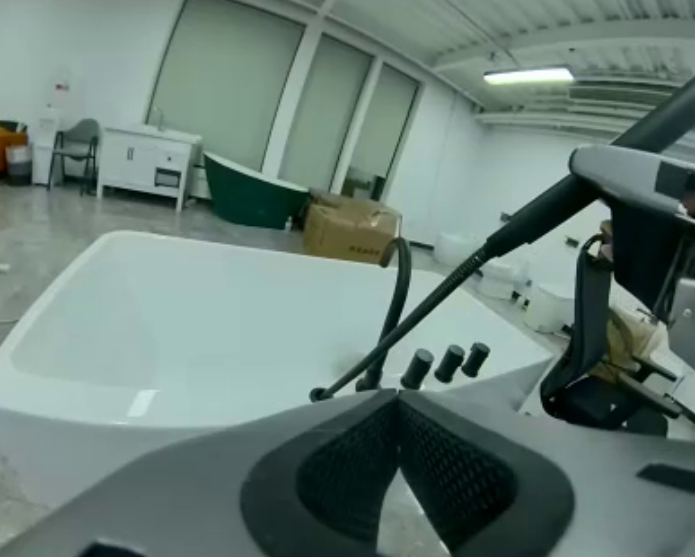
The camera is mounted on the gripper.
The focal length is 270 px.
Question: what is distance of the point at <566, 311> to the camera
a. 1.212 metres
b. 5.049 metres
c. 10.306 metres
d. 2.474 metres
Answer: d

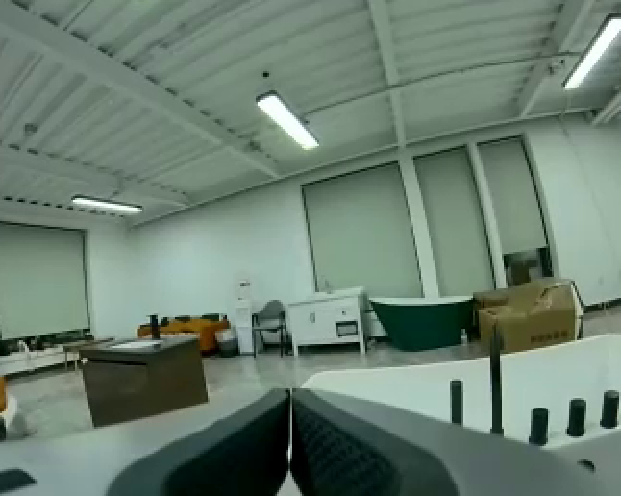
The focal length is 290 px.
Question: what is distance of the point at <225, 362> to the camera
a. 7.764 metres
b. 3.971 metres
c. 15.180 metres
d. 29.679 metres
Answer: b

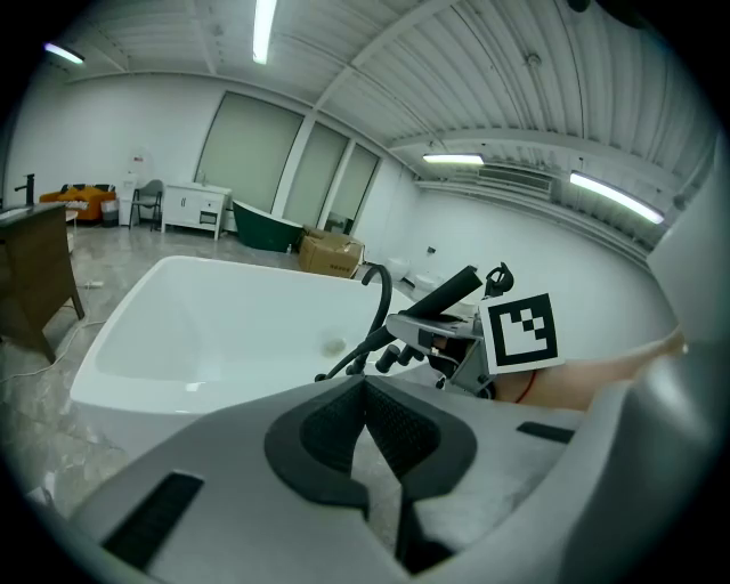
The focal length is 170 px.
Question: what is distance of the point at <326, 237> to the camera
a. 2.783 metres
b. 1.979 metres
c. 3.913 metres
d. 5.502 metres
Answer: a

